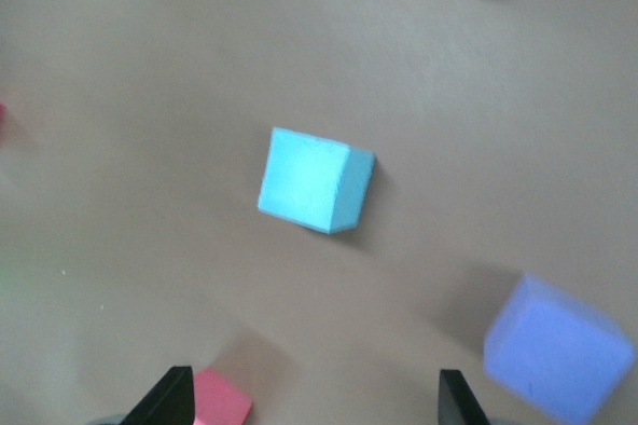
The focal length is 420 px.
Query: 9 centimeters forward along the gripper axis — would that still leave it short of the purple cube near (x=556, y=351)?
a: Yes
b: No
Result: b
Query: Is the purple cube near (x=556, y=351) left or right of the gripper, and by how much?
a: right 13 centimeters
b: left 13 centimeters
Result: a
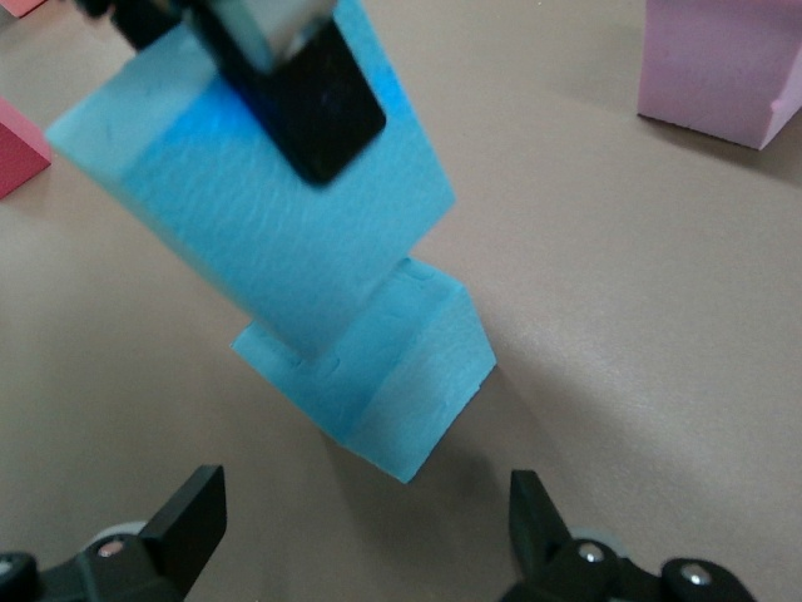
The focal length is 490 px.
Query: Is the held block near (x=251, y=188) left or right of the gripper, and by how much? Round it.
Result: left 2 centimeters
